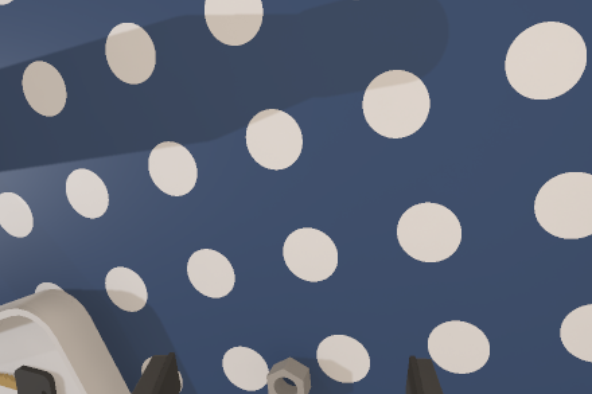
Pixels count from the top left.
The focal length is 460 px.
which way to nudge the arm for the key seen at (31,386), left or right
left

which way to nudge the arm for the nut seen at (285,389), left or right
left

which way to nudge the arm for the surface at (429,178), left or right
right

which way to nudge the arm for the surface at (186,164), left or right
left

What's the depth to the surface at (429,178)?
approx. 7.5 in

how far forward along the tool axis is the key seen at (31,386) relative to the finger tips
approx. 4.0 in

